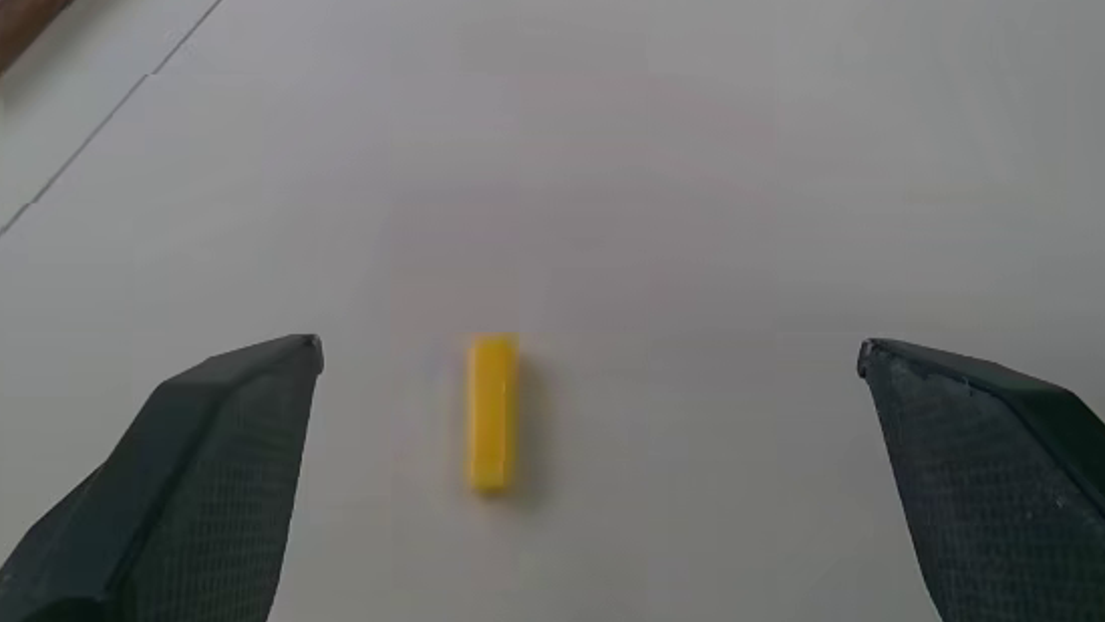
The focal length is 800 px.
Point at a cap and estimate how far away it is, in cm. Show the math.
Position in the image: (494, 409)
Edge pixels: (492, 335), (492, 494)
Apparent span = 494 - 335 = 159 px
True span ≈ 3.5 cm
Distance from the camera = focal length * true span / apparent span = 800 * 3.5 / 159 = 17.6 cm
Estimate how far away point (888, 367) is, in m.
0.097
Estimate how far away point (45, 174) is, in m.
0.233
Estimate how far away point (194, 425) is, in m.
0.069
